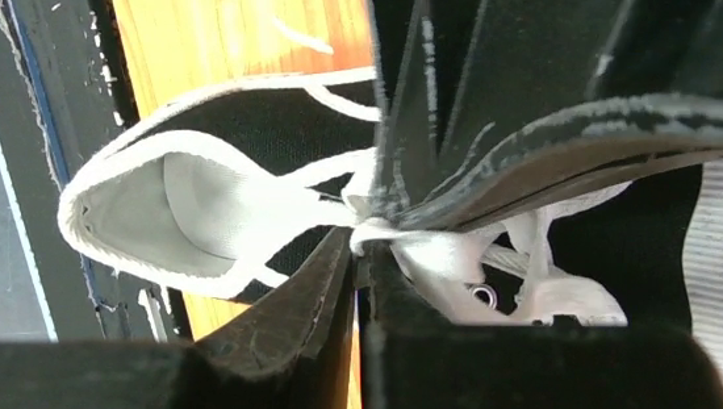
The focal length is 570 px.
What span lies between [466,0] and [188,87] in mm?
208

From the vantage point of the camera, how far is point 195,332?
0.31m

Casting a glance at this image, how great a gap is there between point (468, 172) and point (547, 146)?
0.03 metres

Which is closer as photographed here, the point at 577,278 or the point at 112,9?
the point at 577,278

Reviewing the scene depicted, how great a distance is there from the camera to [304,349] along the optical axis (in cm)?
7.7

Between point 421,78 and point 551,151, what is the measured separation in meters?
0.05

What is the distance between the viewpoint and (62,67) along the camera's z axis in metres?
0.31

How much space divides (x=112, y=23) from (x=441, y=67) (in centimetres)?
25.4

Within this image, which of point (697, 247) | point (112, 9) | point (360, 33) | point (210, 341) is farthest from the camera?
point (112, 9)

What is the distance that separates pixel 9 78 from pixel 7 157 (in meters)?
0.05

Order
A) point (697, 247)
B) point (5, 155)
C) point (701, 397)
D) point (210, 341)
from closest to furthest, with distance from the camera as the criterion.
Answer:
point (701, 397)
point (210, 341)
point (697, 247)
point (5, 155)

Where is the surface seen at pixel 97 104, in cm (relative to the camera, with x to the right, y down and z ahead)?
(-14.2, -5.4, 30.5)

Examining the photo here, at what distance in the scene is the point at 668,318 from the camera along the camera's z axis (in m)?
0.14

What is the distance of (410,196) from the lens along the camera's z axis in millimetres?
113

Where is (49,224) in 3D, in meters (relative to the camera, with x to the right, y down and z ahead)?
(-0.192, 0.012, 0.354)

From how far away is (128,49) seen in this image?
28.2cm

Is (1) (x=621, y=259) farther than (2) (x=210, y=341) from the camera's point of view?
Yes

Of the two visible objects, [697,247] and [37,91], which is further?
[37,91]

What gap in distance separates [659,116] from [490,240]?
0.11 meters

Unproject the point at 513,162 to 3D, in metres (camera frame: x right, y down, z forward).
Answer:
(0.019, -0.005, 0.069)

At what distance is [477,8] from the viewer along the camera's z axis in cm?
8.6

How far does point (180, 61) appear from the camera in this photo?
266 mm

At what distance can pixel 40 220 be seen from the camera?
0.36m
